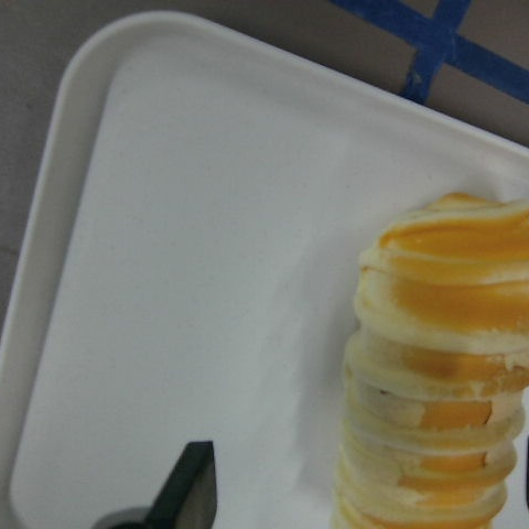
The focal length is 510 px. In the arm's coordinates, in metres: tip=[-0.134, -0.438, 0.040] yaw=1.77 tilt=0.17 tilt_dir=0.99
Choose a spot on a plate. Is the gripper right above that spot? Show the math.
Plate: at (220, 176)
Spot straight below the gripper: (358, 422)
Gap right in the picture ≈ -0.042 m
Gap up in the picture ≈ 0.083 m
Picture right, in the arm's axes = (cos(yaw), sin(yaw)) = (cos(1.77), sin(1.77)) = (-0.198, 0.980)
Picture up, in the arm's axes = (-sin(yaw), cos(yaw)) = (-0.980, -0.198)
Move = gap right * picture right + gap up * picture up = -0.042 * (-0.198, 0.980) + 0.083 * (-0.980, -0.198) = (-0.073, -0.058) m
Target = tip + move = (-0.134, -0.438) + (-0.073, -0.058) = (-0.207, -0.496) m
Length of the move = sqrt((-0.073)^2 + (-0.058)^2) = 0.093 m
Lined up (within 0.02 m)? 0.093 >= 0.02, so no
